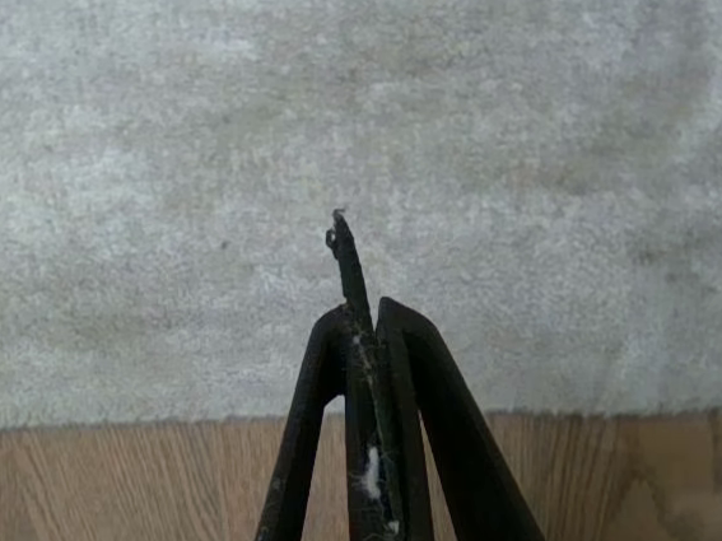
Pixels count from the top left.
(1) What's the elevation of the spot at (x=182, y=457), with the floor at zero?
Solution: It's 0 millimetres up.
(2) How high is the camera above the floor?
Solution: The camera is at 455 millimetres.
